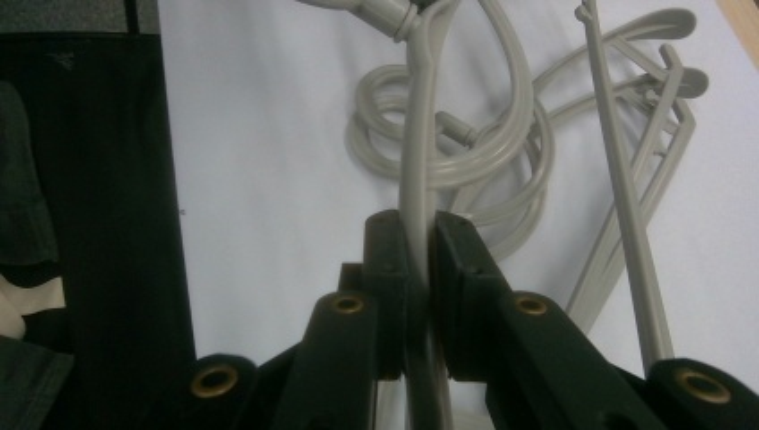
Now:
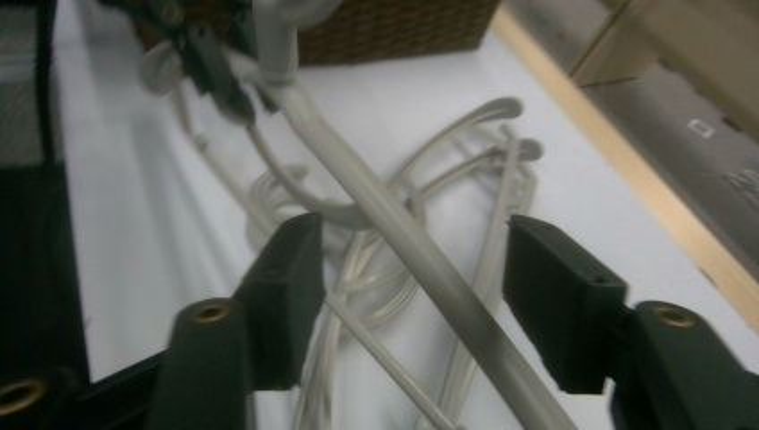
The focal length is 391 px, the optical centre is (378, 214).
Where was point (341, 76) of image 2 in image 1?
out of view
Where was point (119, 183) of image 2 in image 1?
[214, 63]
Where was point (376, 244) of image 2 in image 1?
[491, 174]
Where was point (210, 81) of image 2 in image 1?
moved
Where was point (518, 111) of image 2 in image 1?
[686, 31]
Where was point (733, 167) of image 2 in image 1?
out of view
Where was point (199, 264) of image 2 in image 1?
[295, 167]
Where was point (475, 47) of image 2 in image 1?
out of view
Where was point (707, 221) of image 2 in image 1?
out of view
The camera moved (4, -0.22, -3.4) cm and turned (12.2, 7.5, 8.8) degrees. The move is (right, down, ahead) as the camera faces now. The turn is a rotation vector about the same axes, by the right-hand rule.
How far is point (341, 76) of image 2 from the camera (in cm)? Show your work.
In image 1: out of view, so can't triangulate
Depth by eye ≈ 40.1 cm
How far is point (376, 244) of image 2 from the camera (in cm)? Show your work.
In image 1: (491, 174)
Lens distortion: small
With the camera's turn undone = (491, 174) rotated by (-12.2, -7.5, -8.8) degrees = (436, 245)
Shift in x = 436 - 376 = 60 px
Pixels from centre = 436 - 378 = 58 px
Depth = (focal length × move right - pixels from centre × move ahead) / shift = (391 × 4 - 58 × (-3.4)) / 60 = (1564 - (-197.2)) / 60 = 1761.2 / 60 = 29.4 cm
